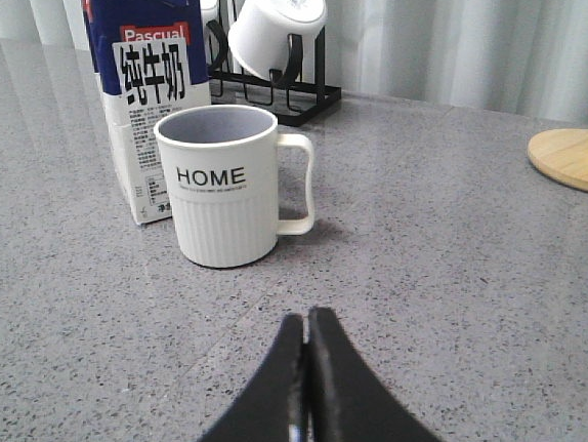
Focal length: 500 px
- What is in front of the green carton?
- The carton is dark blue and white, not green, and a white mug is in front of it.
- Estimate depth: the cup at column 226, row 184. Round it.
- roughly 32 cm
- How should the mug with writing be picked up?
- By its handle, keeping it upright
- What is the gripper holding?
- Nothing
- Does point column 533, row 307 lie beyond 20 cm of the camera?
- yes
